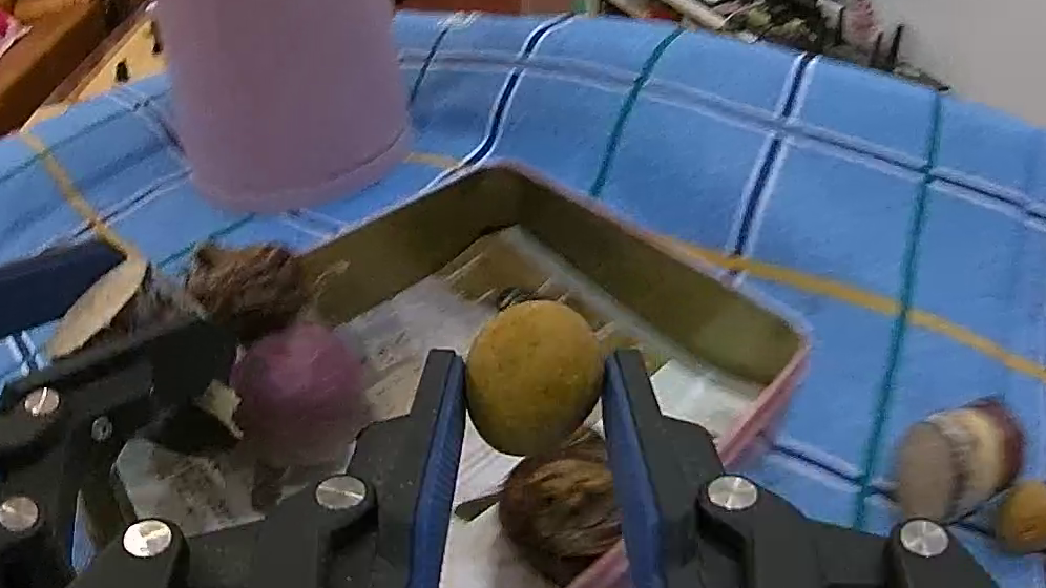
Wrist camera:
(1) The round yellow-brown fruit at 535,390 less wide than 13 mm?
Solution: no
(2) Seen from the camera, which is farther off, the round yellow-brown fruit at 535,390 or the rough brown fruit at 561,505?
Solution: The rough brown fruit is further away.
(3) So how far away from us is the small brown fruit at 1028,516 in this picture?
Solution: Approximately 140 mm.
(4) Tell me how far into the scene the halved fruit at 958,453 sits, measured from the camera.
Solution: It's 151 mm away.
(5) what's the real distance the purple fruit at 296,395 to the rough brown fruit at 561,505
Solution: Best guess: 78 mm.
